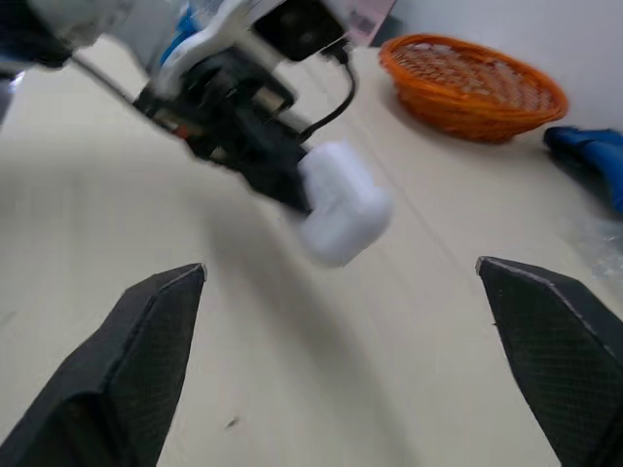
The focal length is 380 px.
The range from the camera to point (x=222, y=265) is 30 centimetres.
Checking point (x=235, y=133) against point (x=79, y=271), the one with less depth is point (x=235, y=133).
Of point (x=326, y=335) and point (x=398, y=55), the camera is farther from point (x=398, y=55).
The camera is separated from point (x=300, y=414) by 23 centimetres.
